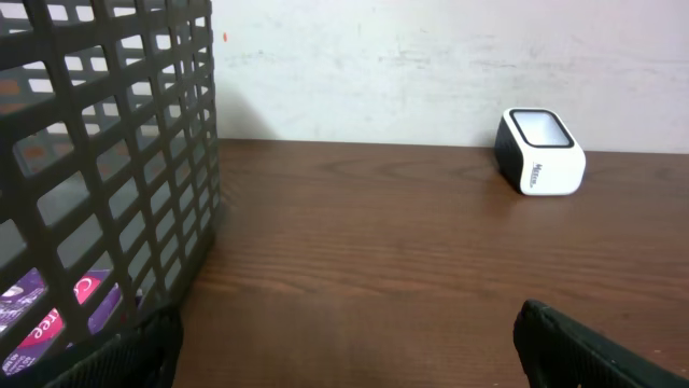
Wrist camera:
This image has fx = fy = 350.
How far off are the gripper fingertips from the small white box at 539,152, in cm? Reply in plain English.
roughly 45 centimetres
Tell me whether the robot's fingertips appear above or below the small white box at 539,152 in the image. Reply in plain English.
In the image, the robot's fingertips are below the small white box at 539,152.
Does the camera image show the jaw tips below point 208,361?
No.
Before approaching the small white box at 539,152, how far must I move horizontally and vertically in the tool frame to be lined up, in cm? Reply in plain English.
Go 25 centimetres to the right and 8 centimetres down.
